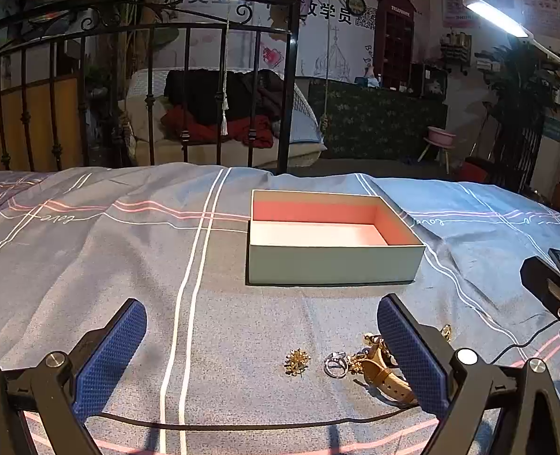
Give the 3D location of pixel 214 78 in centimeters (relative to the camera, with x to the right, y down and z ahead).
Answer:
(-39.0, -90.0, 155.0)

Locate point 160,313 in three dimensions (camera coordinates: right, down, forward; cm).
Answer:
(-10.4, 7.7, 23.1)

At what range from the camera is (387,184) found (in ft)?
2.006

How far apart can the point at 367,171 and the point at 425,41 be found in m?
2.159

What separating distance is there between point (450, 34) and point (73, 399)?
13.036ft

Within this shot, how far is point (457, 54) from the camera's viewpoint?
2425 millimetres

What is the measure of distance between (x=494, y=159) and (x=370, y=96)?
143.7 cm

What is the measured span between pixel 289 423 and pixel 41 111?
103.0cm

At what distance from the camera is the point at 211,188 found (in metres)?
0.498

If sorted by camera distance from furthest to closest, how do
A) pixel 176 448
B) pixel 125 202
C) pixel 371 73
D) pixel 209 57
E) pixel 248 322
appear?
pixel 371 73 → pixel 209 57 → pixel 125 202 → pixel 248 322 → pixel 176 448

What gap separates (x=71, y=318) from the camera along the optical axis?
20.1 cm

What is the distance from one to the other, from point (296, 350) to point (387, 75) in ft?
10.947

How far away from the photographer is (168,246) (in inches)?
12.99

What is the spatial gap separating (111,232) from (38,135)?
72.0 centimetres

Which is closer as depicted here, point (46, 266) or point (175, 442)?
point (175, 442)

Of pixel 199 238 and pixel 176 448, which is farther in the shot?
pixel 199 238

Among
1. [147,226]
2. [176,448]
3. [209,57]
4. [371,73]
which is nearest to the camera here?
[176,448]

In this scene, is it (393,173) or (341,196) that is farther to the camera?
(393,173)

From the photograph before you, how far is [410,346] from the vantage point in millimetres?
81

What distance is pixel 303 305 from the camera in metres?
0.272

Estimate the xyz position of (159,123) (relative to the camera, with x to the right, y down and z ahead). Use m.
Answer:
(-0.659, -0.570, 1.421)

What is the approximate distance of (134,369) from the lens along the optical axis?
17.1cm

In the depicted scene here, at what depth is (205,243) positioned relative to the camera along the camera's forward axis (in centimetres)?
35.5
